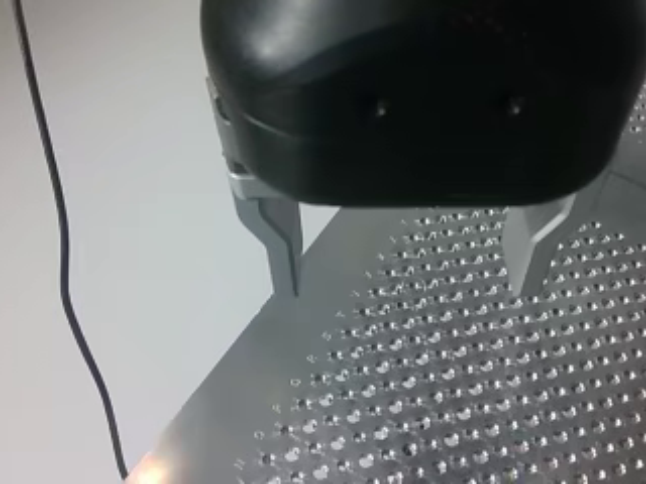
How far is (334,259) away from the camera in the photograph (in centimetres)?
45.2

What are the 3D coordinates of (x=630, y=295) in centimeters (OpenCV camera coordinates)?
(23.5, 4.1, 45.6)

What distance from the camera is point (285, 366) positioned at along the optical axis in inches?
15.70

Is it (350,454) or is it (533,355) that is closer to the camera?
(350,454)

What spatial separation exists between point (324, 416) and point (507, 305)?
160 mm

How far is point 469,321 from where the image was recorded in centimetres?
43.0

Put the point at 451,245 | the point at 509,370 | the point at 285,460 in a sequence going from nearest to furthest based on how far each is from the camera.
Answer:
the point at 285,460, the point at 509,370, the point at 451,245

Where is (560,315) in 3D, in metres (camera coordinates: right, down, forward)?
(0.174, 0.054, 0.440)

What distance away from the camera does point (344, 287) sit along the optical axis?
438 mm

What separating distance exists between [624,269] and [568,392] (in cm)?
12.8

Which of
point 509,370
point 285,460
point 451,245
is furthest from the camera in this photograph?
point 451,245

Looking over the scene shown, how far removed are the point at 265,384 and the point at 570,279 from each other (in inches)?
9.62

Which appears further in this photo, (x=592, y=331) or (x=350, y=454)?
(x=592, y=331)

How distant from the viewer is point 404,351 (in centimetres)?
41.2

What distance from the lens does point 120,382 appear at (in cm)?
47.8

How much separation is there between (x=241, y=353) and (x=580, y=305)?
25.0 cm

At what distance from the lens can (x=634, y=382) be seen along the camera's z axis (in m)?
0.41

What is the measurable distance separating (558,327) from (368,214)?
164mm

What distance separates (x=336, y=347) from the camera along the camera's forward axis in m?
0.41

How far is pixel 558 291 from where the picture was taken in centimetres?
45.2

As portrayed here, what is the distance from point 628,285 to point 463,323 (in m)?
0.14

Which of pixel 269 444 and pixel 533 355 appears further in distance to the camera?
pixel 533 355

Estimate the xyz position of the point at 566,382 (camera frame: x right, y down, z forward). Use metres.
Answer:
(0.166, 0.096, 0.408)
